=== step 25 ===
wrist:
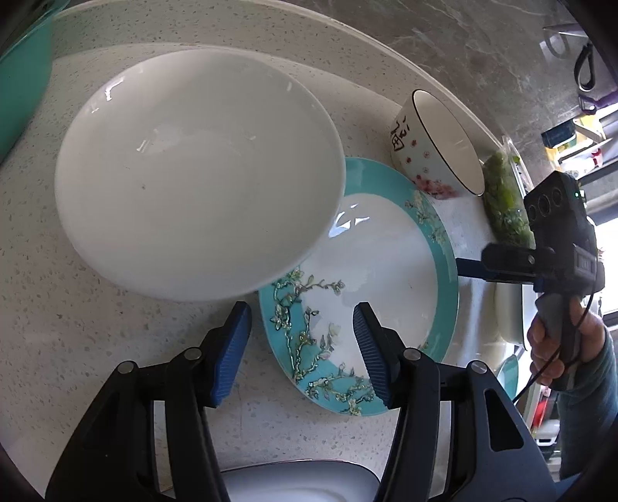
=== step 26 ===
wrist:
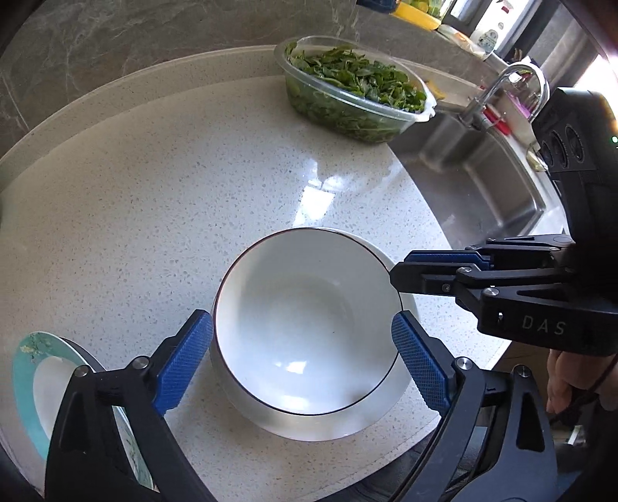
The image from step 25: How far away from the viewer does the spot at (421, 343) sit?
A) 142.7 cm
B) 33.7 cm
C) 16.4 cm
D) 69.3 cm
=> C
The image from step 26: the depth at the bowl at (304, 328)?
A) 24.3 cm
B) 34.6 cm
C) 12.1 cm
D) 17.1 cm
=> D
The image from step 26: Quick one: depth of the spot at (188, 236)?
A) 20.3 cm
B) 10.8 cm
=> A
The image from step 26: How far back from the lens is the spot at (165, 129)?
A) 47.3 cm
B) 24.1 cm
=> B
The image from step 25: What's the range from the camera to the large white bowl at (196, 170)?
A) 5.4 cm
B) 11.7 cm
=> B
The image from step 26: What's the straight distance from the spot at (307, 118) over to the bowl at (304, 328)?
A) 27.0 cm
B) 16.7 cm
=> A
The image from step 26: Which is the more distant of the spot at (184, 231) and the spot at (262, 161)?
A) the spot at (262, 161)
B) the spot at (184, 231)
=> A
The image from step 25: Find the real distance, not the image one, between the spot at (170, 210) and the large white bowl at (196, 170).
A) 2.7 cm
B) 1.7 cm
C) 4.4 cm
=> A
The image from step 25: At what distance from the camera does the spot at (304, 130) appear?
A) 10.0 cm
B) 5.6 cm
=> A
